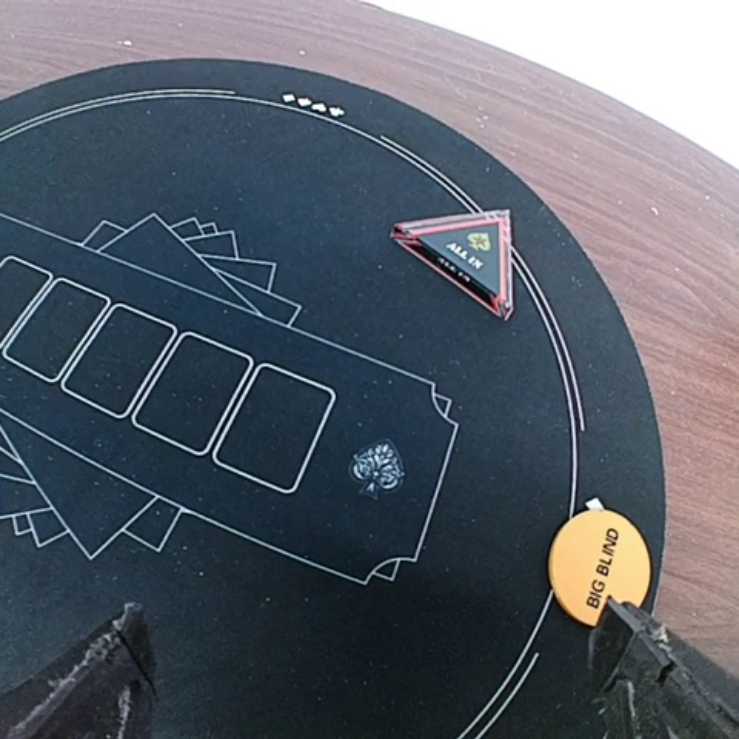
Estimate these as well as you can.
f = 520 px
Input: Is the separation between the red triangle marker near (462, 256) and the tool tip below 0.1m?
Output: No
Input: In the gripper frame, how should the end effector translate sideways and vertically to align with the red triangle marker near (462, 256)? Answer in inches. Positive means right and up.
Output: [1.7, 1.4]
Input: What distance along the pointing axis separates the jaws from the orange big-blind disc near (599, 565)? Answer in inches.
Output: 2.9
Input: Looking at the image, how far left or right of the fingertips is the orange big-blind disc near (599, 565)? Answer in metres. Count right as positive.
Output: 0.090
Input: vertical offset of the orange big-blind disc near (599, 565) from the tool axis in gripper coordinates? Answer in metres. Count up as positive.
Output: -0.060
